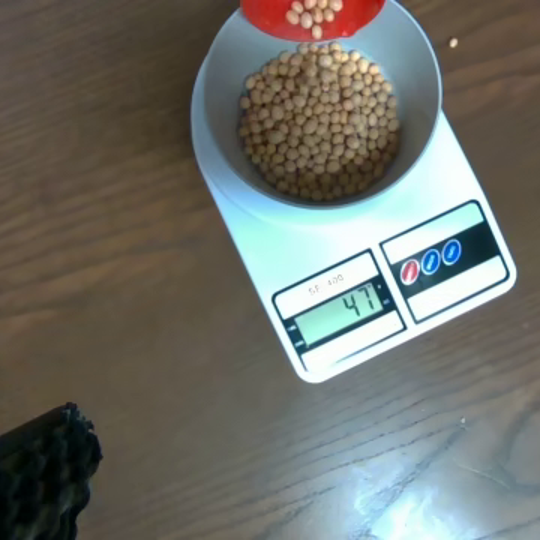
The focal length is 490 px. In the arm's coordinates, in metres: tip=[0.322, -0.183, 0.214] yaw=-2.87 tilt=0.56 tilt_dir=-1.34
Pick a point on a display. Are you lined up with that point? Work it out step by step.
Display: pixel (345, 309)
Where the gripper would land: (316, 360)
Gap right in the picture ≈ 0.017 m
Gap up in the picture ≈ 0.031 m
Picture right, in the arm's axes = (cos(yaw), sin(yaw)) = (cos(-2.87), sin(-2.87)) = (-0.963, -0.268)
Picture up, in the arm's axes = (-sin(yaw), cos(yaw)) = (0.268, -0.963)
Move = gap right · picture right + gap up · picture up = 0.017 · (-0.963, -0.268) + 0.031 · (0.268, -0.963) = (-0.008, -0.034) m
Target = tip + move = (0.322, -0.183) + (-0.008, -0.034) = (0.314, -0.217) m
Distance to move = √((-0.008)² + (-0.034)²) = 0.035 m
Lined up (within 0.02 m)? 0.035 ≥ 0.02, so no
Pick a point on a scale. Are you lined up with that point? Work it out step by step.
Scale: pixel (372, 267)
Where the gripper would land: (316, 360)
Gap right in the picture ≈ 0.033 m
Gap up in the picture ≈ 0.056 m
Picture right, in the arm's axes = (cos(yaw), sin(yaw)) = (cos(-2.87), sin(-2.87)) = (-0.963, -0.268)
Picture up, in the arm's axes = (-sin(yaw), cos(yaw)) = (0.268, -0.963)
Move = gap right · picture right + gap up · picture up = 0.033 · (-0.963, -0.268) + 0.056 · (0.268, -0.963) = (-0.017, -0.063) m
Target = tip + move = (0.322, -0.183) + (-0.017, -0.063) = (0.305, -0.246) m
Distance to move = √((-0.017)² + (-0.063)²) = 0.065 m
Lined up (within 0.02 m)? 0.065 ≥ 0.02, so no
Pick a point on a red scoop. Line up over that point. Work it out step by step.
Red scoop: pixel (288, 30)
Where the gripper would land: (316, 360)
Gap right in the picture ≈ -0.015 m
Gap up in the picture ≈ 0.151 m
Picture right, in the arm's axes = (cos(yaw), sin(yaw)) = (cos(-2.87), sin(-2.87)) = (-0.963, -0.268)
Picture up, in the arm's axes = (-sin(yaw), cos(yaw)) = (0.268, -0.963)
Move = gap right · picture right + gap up · picture up = -0.015 · (-0.963, -0.268) + 0.151 · (0.268, -0.963) = (0.055, -0.141) m
Target = tip + move = (0.322, -0.183) + (0.055, -0.141) = (0.377, -0.324) m
Distance to move = √(0.055² + (-0.141)²) = 0.151 m
Lined up to begin with (within 0.02 m)? 0.151 ≥ 0.02, so no
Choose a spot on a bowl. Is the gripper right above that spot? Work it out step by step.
Bowl: pixel (392, 44)
Where the gripper would land: (316, 360)
Gap right in the picture ≈ 0.038 m
Gap up in the picture ≈ 0.174 m
Picture right, in the arm's axes = (cos(yaw), sin(yaw)) = (cos(-2.87), sin(-2.87)) = (-0.963, -0.268)
Picture up, in the arm's axes = (-sin(yaw), cos(yaw)) = (0.268, -0.963)
Move = gap right · picture right + gap up · picture up = 0.038 · (-0.963, -0.268) + 0.174 · (0.268, -0.963) = (0.010, -0.178) m
Target = tip + move = (0.322, -0.183) + (0.010, -0.178) = (0.332, -0.361) m
Distance to move = √(0.010² + (-0.178)²) = 0.178 m
Lined up (within 0.02 m)? 0.178 ≥ 0.02, so no
